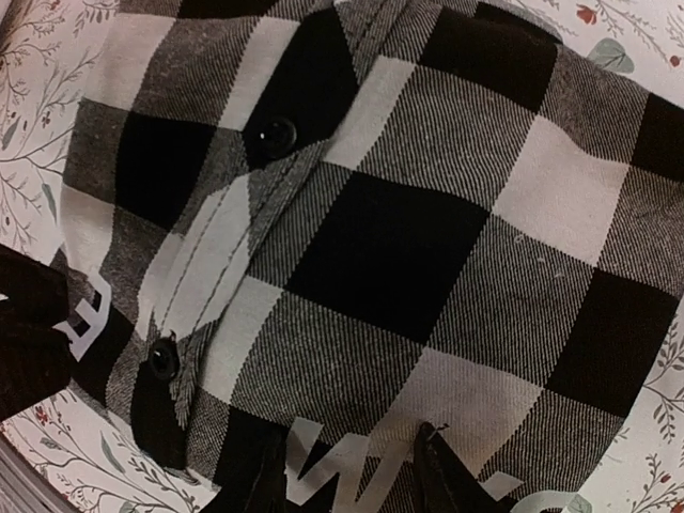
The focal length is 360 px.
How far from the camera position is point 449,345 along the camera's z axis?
3.47 inches

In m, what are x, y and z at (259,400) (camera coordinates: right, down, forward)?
(-0.023, 0.039, 0.090)

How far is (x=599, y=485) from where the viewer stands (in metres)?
0.11

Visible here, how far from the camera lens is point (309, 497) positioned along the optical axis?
0.303 ft

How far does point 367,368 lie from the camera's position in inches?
3.46

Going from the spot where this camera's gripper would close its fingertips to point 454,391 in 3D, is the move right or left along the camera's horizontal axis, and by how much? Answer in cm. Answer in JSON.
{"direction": "right", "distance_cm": 2.8}

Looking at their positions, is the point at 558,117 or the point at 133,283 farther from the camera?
the point at 133,283

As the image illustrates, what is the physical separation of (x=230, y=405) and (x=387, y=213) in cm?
6.7

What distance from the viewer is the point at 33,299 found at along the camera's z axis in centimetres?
6.7

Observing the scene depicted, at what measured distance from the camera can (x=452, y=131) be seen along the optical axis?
0.09m

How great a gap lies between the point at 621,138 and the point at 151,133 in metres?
0.15

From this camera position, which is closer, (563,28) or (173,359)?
(173,359)

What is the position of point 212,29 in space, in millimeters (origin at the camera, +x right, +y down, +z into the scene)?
(-43, -73, 98)

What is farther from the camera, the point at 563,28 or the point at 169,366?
the point at 563,28

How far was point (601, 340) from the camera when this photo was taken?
0.274 ft

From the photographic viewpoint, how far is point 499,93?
0.09m

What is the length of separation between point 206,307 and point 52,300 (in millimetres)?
43

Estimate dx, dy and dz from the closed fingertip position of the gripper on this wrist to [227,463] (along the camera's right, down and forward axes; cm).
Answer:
(-3.7, 1.0, 0.0)

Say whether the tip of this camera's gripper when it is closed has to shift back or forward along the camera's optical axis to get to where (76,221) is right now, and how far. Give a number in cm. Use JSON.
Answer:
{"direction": "forward", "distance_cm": 3.1}

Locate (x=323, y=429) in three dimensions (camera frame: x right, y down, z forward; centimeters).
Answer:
(-0.6, 4.6, 8.9)

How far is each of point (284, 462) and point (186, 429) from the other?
0.03m

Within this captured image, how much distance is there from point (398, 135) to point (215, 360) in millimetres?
79

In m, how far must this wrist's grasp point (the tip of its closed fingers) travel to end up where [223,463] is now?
0.04

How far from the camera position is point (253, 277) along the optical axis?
9.3 cm

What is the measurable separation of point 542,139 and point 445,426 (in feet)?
0.28
